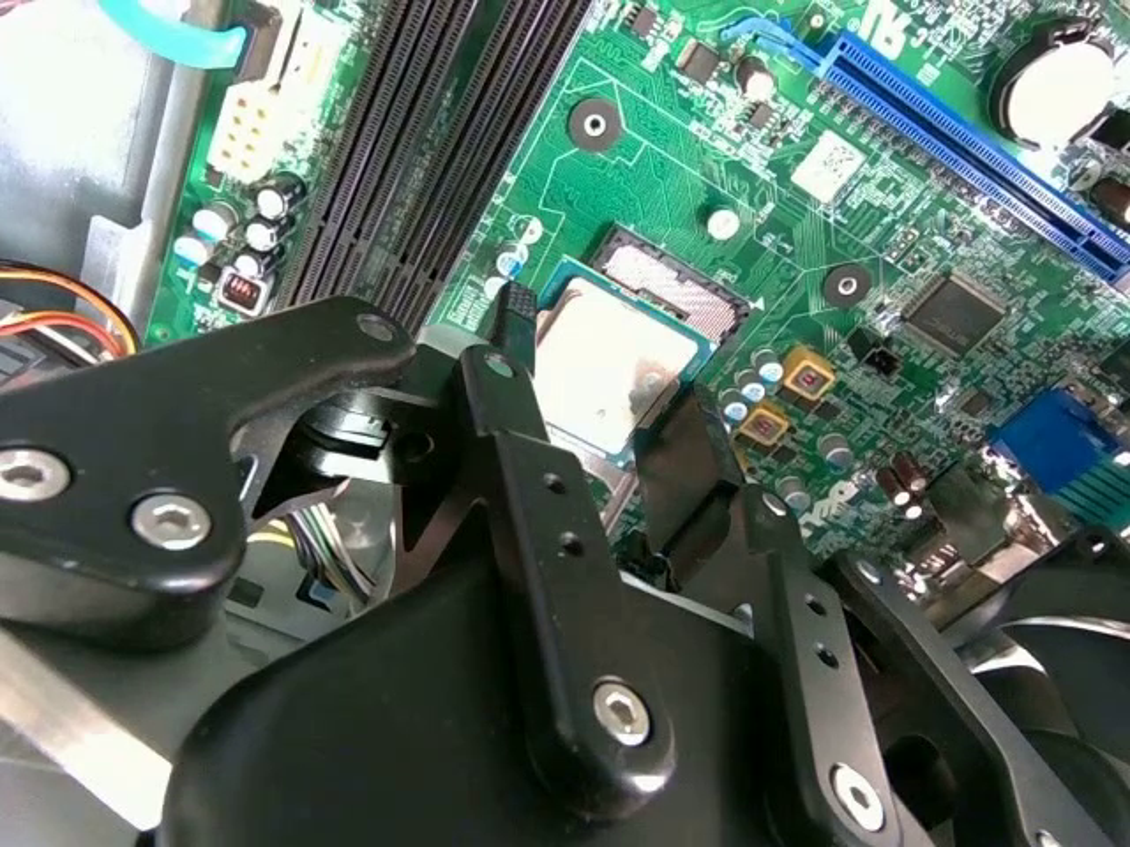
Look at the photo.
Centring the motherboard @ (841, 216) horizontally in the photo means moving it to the left.
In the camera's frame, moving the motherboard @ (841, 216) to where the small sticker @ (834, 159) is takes 0.2 in to the left, 0.4 in up and 0.3 in back.
